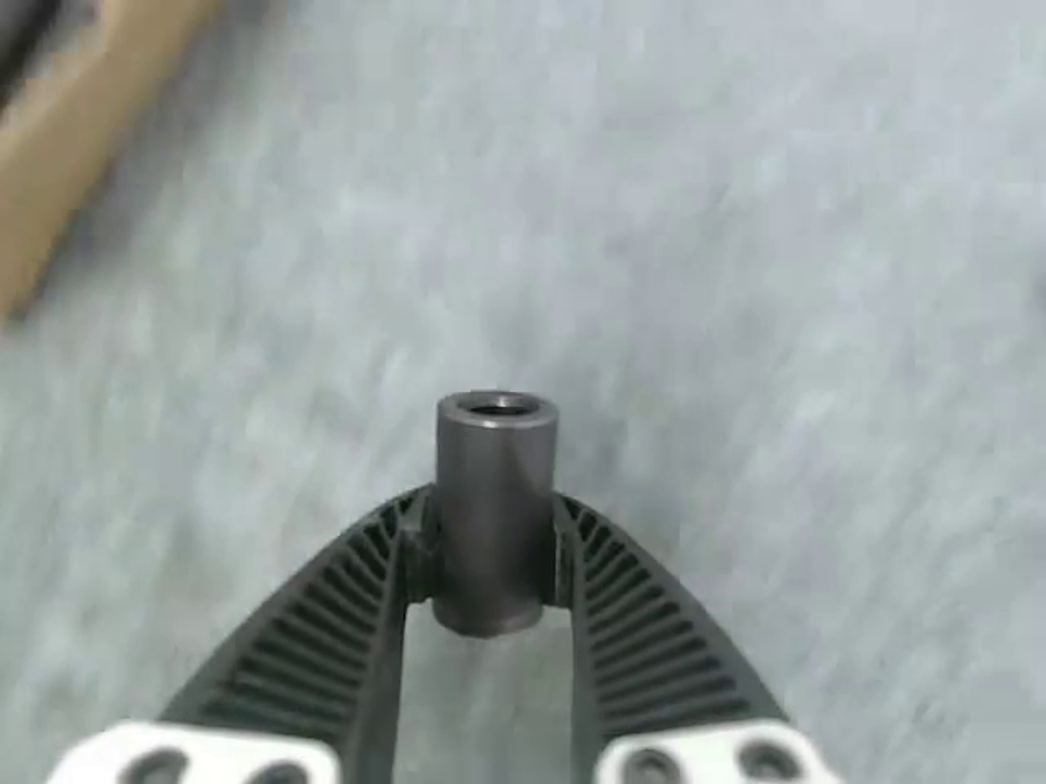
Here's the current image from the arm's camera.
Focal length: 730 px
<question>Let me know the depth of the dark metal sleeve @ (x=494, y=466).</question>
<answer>0.110 metres</answer>
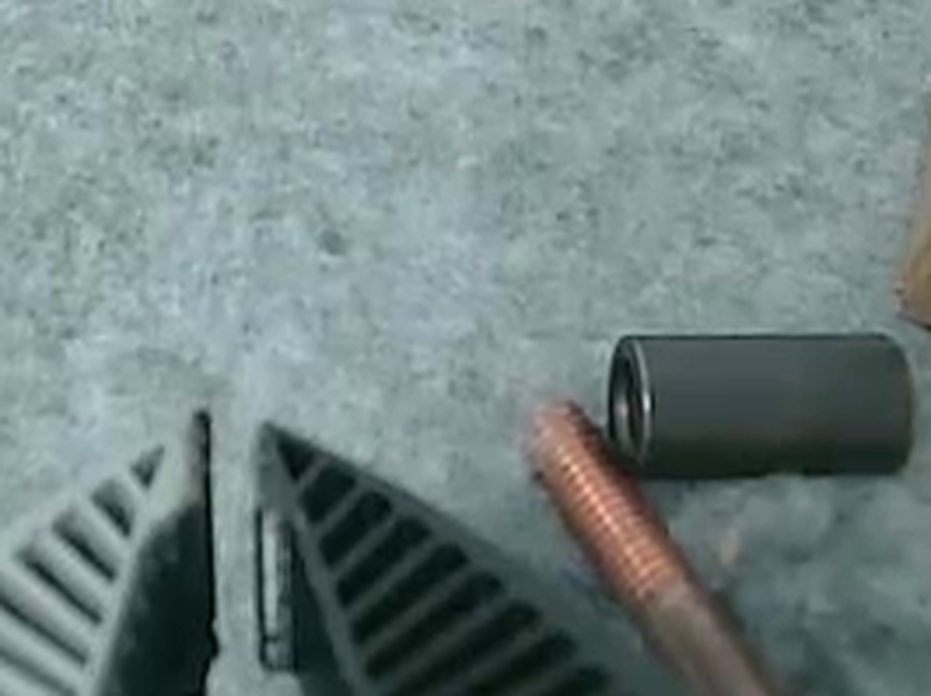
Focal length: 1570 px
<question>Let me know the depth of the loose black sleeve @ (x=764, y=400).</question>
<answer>0.187 metres</answer>
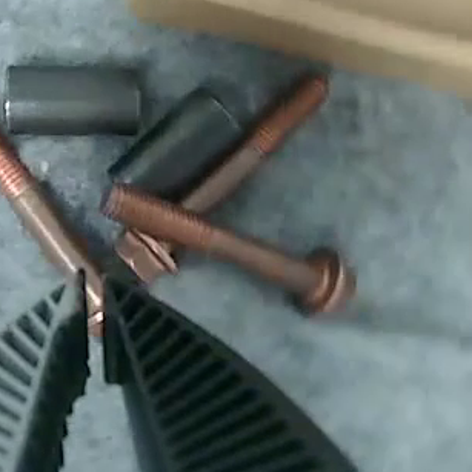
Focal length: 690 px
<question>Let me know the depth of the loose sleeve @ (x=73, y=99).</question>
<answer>0.175 metres</answer>
